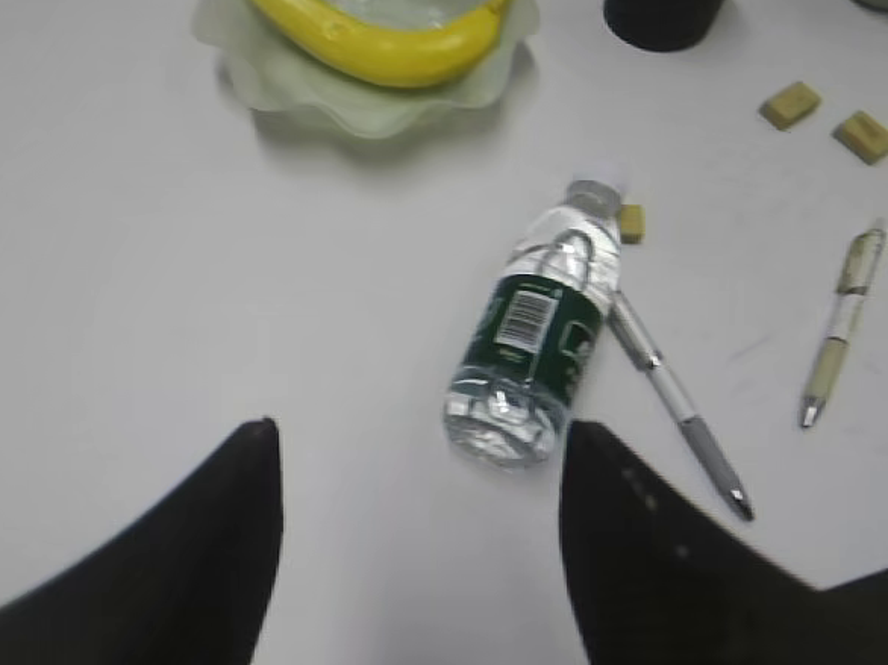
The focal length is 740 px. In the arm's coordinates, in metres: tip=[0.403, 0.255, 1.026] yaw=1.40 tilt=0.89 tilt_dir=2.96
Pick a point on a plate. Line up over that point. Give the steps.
Plate: pixel (367, 88)
Spot straight below the gripper: (400, 627)
Gap right in the picture: about -0.027 m
Gap up in the picture: about 0.328 m
Picture right, in the arm's axes = (cos(yaw), sin(yaw)) = (cos(1.40), sin(1.40)) = (0.170, 0.985)
Picture up, in the arm's axes = (-sin(yaw), cos(yaw)) = (-0.985, 0.170)
Move = gap right * picture right + gap up * picture up = -0.027 * (0.170, 0.985) + 0.328 * (-0.985, 0.170) = (-0.328, 0.029) m
New position = tip + move = (0.403, 0.255) + (-0.328, 0.029) = (0.075, 0.284) m
Length of the move = sqrt((-0.328)^2 + 0.029^2) = 0.329 m
Already lined up (within 0.02 m)? 0.329 >= 0.02, so no
